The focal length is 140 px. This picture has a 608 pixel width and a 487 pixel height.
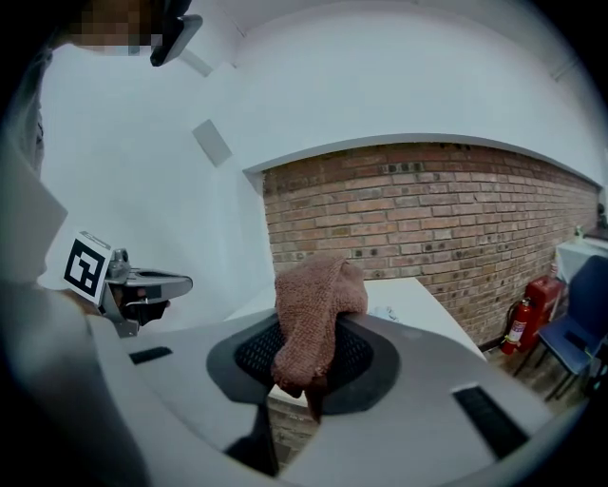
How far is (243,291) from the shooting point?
69.1 cm

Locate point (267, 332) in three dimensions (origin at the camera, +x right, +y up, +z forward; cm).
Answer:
(-2.0, -5.1, 6.9)

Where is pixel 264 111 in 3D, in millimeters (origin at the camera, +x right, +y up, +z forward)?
(-221, 715, 636)

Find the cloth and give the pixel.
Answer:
(313, 309)

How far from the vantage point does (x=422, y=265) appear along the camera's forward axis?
62.7cm

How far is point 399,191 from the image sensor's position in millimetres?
630

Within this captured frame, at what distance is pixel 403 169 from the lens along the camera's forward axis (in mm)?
609

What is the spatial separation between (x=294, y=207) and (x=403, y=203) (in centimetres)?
58.8

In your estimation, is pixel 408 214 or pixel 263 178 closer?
pixel 408 214

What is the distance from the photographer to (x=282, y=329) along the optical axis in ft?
0.256

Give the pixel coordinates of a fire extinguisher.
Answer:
(522, 323)

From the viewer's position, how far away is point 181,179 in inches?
21.32

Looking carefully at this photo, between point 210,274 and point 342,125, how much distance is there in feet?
3.141

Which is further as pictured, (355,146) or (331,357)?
(355,146)

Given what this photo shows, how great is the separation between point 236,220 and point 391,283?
33.57 inches

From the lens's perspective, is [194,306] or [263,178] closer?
[194,306]

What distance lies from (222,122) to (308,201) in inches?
25.30

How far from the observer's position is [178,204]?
20.81 inches

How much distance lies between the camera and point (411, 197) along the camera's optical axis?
61.3 cm
